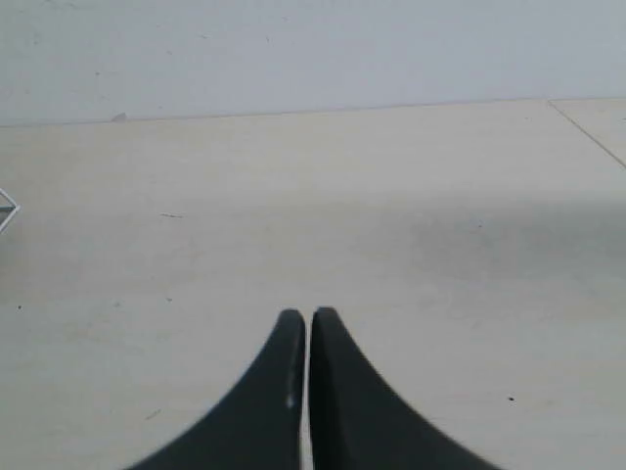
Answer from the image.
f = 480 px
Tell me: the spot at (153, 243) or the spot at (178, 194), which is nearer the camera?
the spot at (153, 243)
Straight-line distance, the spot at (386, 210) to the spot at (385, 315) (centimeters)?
around 13.7 cm
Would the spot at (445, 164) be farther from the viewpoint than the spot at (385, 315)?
yes
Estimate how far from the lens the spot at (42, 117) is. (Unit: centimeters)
around 65.1 cm
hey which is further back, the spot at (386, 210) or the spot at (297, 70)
the spot at (297, 70)
